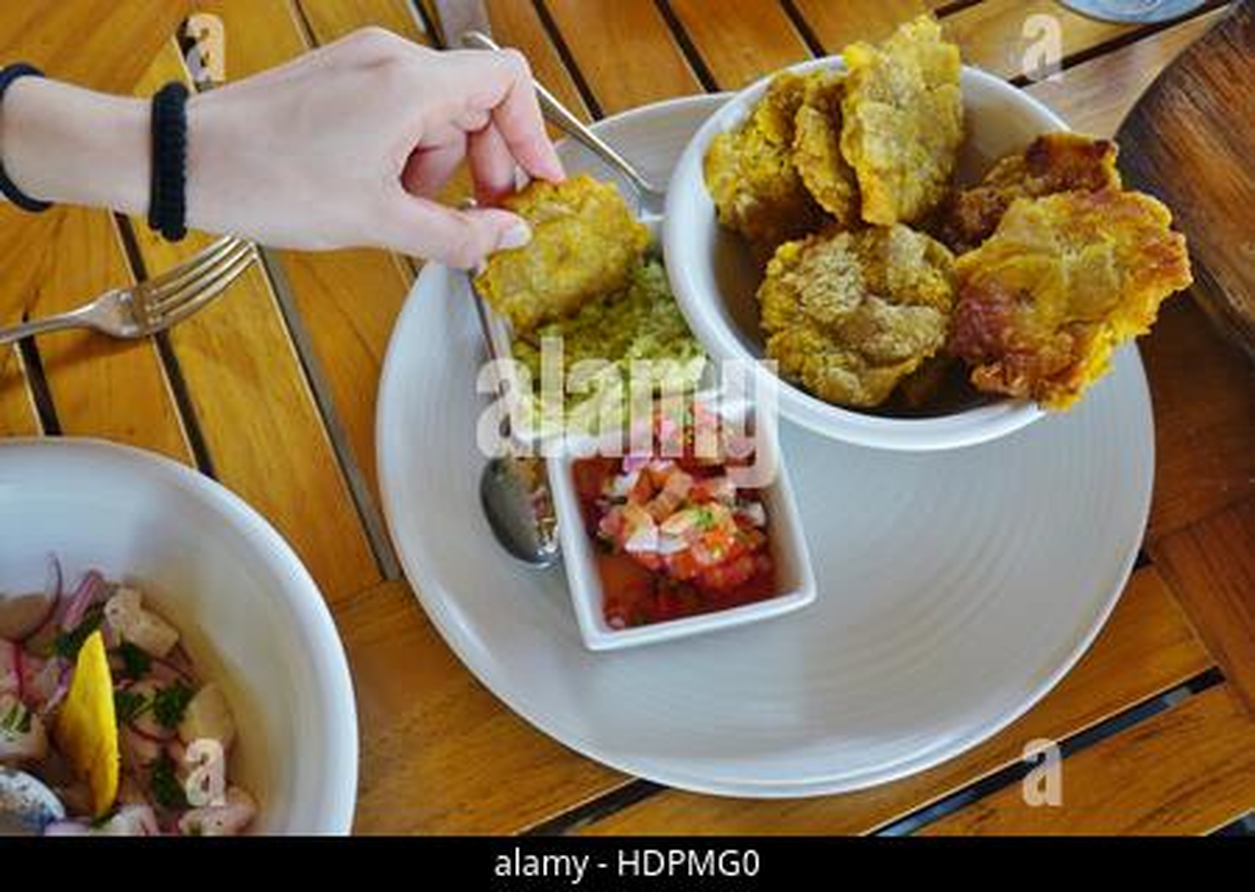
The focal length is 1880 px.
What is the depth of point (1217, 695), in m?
0.703
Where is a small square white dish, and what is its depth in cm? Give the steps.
Pixel: (701, 623)
Edge pixels: (567, 570), (801, 528)
Size in pixels = sqrt((801 - 567)^2 + (570 - 528)^2) = 238 px
Physical size: about 8.8 cm
Depth = focal length * physical size / size in pixels = 1880 * 8.8 / 238 = 69.5 cm
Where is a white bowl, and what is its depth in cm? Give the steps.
Pixel: (737, 277)
Edge pixels: (687, 316), (1066, 126)
Size in pixels = sqrt((1066 - 687)^2 + (316 - 126)^2) = 424 px
Physical size: about 15.9 cm
Depth = focal length * physical size / size in pixels = 1880 * 15.9 / 424 = 70.5 cm
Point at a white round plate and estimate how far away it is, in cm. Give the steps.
Pixel: (877, 544)
Edge pixels: (391, 528), (1105, 611)
Size in pixels = sqrt((1105 - 391)^2 + (611 - 528)^2) = 719 px
Physical size: about 27.1 cm
Depth = focal length * physical size / size in pixels = 1880 * 27.1 / 719 = 70.9 cm
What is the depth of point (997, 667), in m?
0.694
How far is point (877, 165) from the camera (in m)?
0.678
